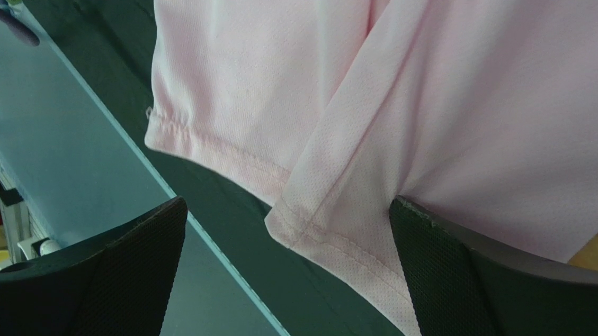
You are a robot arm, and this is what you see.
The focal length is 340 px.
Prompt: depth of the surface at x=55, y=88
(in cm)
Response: The surface at x=55, y=88 is at a depth of 32.9 cm.

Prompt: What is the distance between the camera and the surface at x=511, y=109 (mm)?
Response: The surface at x=511, y=109 appears at a camera distance of 113 mm.

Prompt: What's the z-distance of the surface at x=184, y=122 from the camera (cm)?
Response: The depth of the surface at x=184, y=122 is 19.6 cm.

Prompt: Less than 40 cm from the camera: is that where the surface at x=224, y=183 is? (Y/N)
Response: Y

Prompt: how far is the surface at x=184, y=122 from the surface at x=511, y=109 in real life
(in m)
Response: A straight line from the surface at x=511, y=109 to the surface at x=184, y=122 would be 0.160 m long.

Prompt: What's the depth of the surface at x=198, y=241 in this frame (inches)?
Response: The distance from the camera to the surface at x=198, y=241 is 10.1 in.

